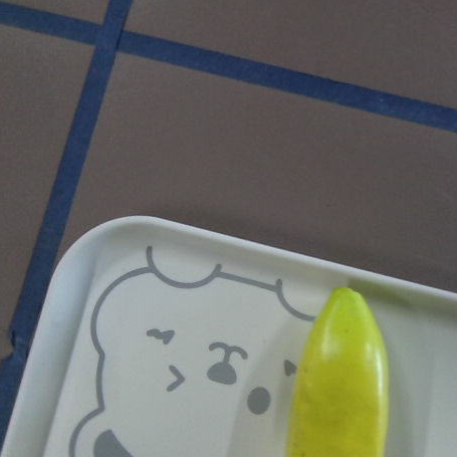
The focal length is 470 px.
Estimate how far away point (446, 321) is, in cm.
18.7
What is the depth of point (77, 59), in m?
0.20
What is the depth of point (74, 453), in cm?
18.4
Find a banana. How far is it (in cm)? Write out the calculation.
Pixel: (337, 425)
Endpoints: (296, 378), (388, 386)
Apparent size = sqrt((388 - 296)^2 + (386 - 378)^2) = 92 px
Real size ≈ 3.2 cm
Depth = focal length * real size / apparent size = 470 * 3.2 / 92 = 16.3 cm
